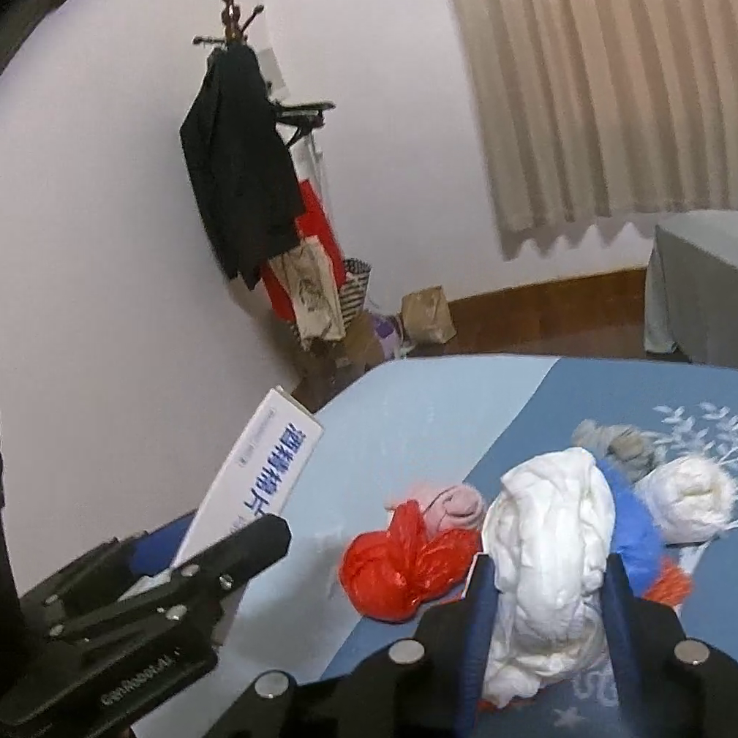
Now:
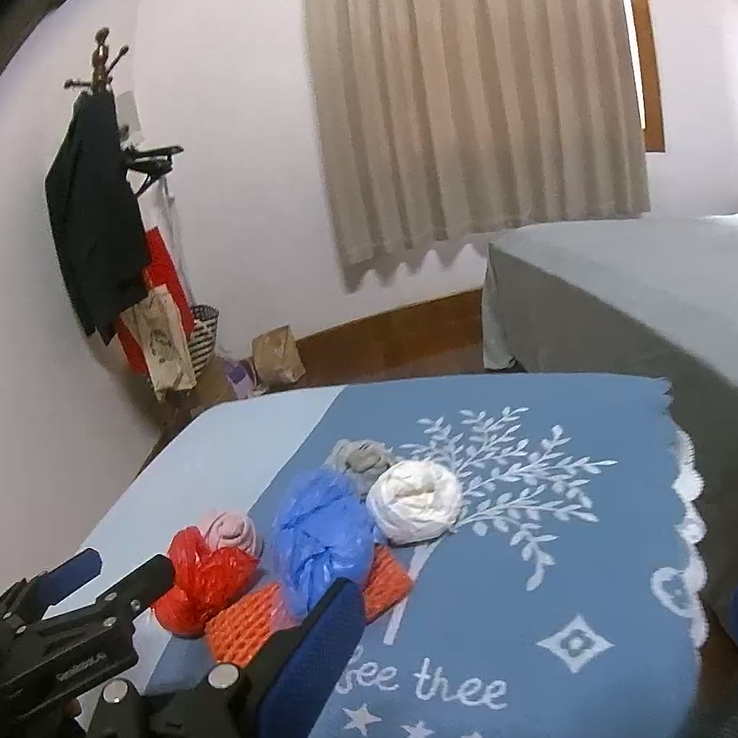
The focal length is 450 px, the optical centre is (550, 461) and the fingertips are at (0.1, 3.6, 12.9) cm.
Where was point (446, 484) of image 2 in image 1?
[724, 486]
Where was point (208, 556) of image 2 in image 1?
[434, 536]
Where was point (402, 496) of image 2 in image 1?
[687, 495]
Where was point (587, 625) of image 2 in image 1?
out of view
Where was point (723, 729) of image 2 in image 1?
out of view
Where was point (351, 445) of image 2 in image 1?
[609, 430]
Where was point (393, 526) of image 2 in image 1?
[670, 525]
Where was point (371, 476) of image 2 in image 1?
[636, 467]
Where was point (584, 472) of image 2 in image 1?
out of view
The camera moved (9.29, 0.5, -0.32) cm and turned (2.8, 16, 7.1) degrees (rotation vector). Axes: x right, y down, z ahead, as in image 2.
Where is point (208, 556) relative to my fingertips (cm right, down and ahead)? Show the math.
Match in image 1: (434, 536)
Lens distortion: too large to triangulate
Depth ≈ 21.8 cm
Right of the camera ≈ -21.5 cm
Down from the camera ≈ 6.0 cm
Offset = (right, down, depth) - fingertips = (-21.5, 6.0, 21.8) - (0.1, 3.6, 12.9) = (-21.6, 2.4, 8.9) cm
Is that point where the fingertips would close? no
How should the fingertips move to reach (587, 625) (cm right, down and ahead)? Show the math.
Match in image 1: out of view, so can't triangulate
Depth ≈ 20.8 cm
Right of the camera ≈ 1.8 cm
Down from the camera ≈ 8.0 cm
Offset = (right, down, depth) - fingertips = (1.8, 8.0, 20.8) - (0.1, 3.6, 12.9) = (1.7, 4.4, 7.9) cm
Is that point where the fingertips would close? no
